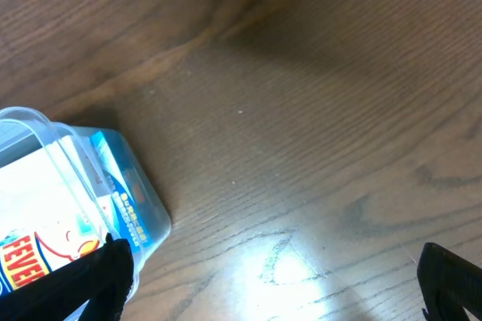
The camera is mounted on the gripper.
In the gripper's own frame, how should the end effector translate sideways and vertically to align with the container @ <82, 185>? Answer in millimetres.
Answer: left by 132 / down by 27
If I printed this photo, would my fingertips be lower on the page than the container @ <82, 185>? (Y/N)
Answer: Y
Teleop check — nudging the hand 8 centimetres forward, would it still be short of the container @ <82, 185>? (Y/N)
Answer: Y
